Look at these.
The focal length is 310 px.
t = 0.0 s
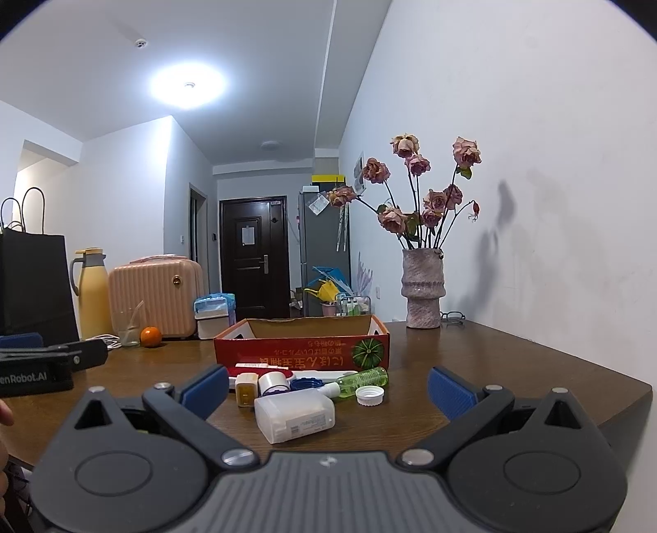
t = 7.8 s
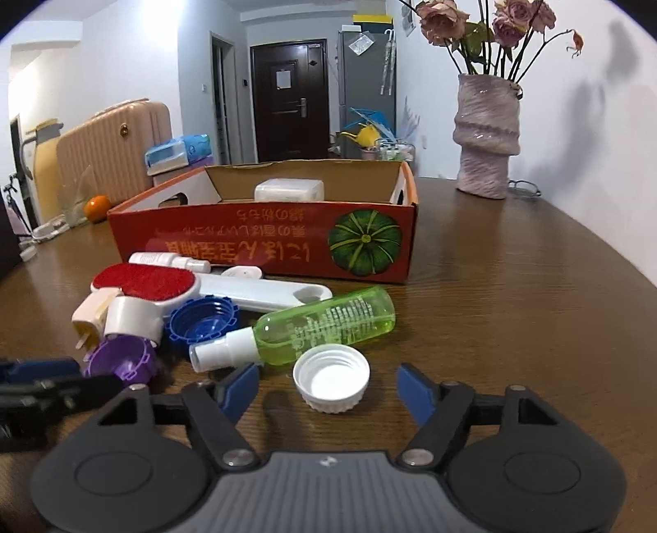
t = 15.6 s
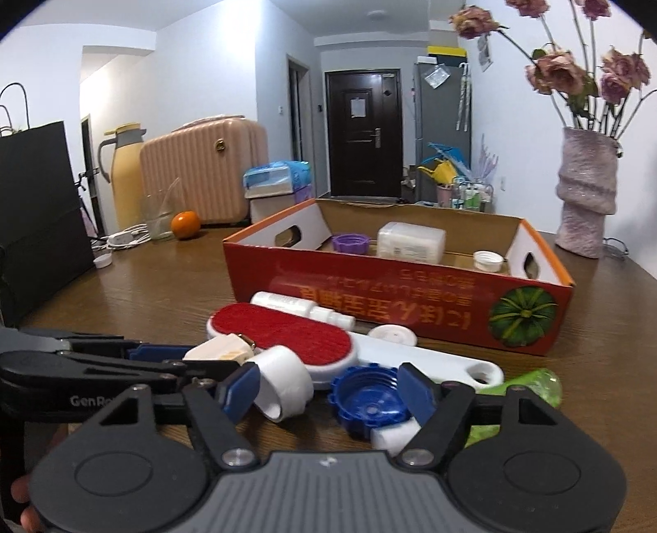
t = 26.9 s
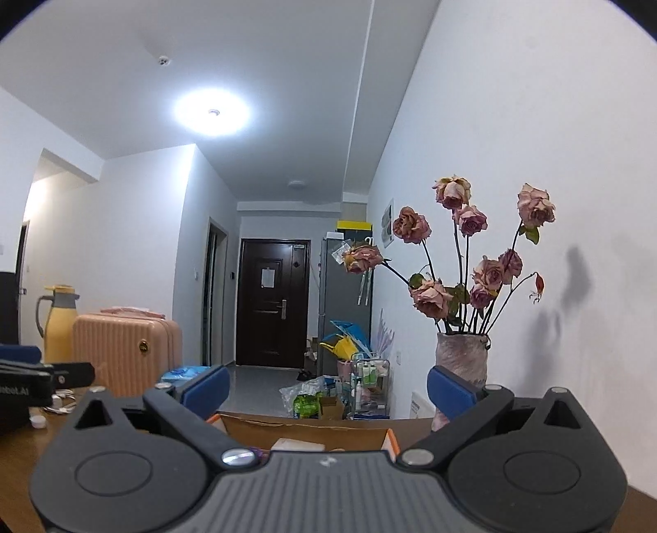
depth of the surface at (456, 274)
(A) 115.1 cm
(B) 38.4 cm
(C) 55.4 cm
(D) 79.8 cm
(A)
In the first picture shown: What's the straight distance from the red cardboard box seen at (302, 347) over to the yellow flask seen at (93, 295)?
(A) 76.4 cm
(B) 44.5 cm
(A)
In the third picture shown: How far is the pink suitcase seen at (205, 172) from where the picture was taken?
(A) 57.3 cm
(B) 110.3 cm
(A)
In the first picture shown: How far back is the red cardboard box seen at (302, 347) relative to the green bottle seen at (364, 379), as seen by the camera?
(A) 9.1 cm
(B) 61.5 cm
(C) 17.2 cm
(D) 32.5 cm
(A)
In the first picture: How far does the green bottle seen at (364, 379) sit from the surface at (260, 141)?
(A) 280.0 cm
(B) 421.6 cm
(B)
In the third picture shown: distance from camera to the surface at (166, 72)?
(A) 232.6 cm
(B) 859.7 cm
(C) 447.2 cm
(A)
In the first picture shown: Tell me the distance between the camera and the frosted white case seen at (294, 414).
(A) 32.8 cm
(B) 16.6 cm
(A)
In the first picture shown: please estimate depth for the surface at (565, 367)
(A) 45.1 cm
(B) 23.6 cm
(A)
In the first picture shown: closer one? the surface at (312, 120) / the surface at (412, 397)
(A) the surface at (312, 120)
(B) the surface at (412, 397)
(B)
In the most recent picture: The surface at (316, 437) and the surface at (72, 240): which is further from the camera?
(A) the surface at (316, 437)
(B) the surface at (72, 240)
(B)
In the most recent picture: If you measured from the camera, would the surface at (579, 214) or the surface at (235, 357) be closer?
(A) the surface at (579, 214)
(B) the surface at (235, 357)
(A)
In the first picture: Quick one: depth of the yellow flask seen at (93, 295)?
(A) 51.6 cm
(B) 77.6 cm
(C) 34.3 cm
(B)
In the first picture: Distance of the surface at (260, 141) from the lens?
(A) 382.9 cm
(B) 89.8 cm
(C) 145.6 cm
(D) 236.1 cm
(A)
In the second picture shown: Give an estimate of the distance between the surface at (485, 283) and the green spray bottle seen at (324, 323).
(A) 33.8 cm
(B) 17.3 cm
(B)
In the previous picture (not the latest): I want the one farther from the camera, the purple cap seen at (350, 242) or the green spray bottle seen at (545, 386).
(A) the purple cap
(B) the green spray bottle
(A)
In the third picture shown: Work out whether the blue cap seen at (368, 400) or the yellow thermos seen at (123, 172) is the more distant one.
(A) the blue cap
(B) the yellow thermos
(B)
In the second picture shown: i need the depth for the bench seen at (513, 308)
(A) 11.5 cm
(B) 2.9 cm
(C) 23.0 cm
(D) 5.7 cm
(C)
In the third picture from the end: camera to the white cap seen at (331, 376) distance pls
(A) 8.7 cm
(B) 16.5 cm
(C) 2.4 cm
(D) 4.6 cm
(B)
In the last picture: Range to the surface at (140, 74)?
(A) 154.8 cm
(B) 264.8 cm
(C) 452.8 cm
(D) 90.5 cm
(A)
